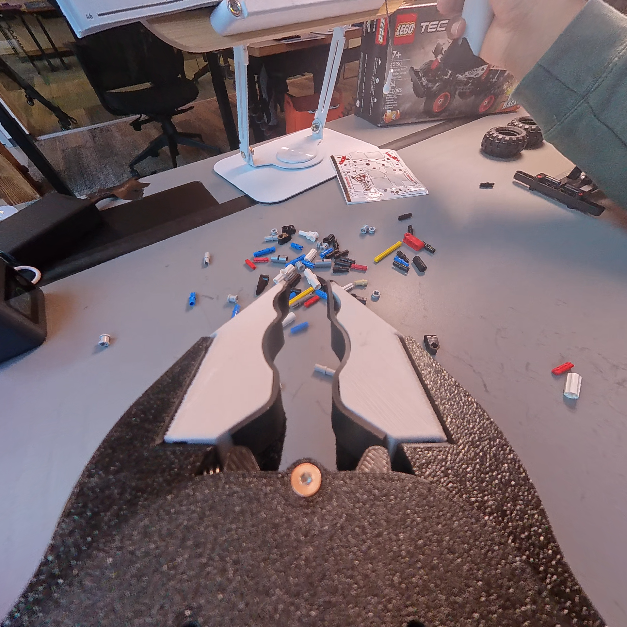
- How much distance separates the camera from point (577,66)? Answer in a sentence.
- It's roughly 23.1 cm from the lens.
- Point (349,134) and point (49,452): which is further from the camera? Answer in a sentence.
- Point (349,134) is farther.
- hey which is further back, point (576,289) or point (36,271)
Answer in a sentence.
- Point (36,271), it's more distant.
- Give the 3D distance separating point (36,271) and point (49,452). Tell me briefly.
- ~20.6 cm
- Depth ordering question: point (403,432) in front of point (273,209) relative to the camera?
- Yes
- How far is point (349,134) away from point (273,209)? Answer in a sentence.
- The distance is about 25.8 cm.
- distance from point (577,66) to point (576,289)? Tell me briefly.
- Estimated: 19.6 cm.
